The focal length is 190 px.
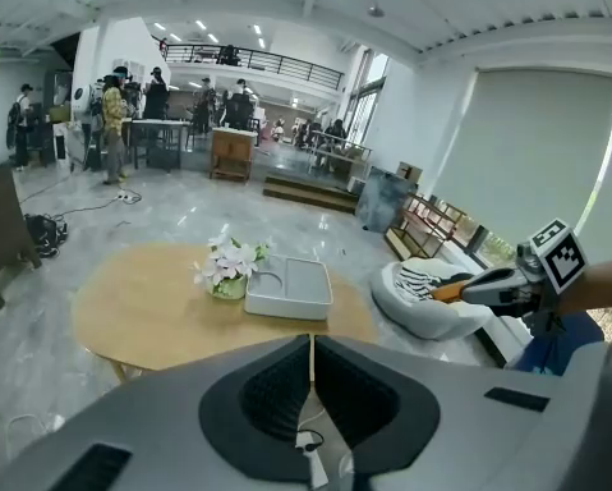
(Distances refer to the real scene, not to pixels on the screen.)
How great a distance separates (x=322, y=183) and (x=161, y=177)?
8.569 feet

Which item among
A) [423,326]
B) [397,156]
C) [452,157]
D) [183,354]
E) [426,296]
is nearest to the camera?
[183,354]

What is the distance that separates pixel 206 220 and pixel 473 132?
3210mm

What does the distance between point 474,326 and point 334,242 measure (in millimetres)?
1501

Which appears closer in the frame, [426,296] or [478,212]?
[426,296]

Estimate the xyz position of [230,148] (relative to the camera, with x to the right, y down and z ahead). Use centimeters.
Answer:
(-113.7, -144.4, 261.9)

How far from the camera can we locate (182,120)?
2.749m

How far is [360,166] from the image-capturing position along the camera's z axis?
147.32 inches

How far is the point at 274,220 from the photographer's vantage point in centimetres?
216.2

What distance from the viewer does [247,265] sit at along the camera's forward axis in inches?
20.32

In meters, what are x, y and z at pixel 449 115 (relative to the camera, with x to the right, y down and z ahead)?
(1.855, -1.698, 1.862)

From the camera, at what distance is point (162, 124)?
7.521ft

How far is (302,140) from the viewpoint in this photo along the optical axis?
5.654 meters

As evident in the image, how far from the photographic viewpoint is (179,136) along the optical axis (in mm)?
2604

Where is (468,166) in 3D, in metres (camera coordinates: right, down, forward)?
(1.916, -0.932, 1.769)

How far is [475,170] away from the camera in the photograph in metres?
1.667

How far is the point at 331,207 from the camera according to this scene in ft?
9.833

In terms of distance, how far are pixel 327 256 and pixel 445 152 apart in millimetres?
2141

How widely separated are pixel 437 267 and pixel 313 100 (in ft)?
21.813

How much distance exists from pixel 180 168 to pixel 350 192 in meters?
3.052

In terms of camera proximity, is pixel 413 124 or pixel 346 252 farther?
pixel 413 124

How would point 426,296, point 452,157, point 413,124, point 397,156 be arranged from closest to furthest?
point 426,296 → point 452,157 → point 413,124 → point 397,156

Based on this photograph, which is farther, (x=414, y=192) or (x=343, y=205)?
(x=343, y=205)
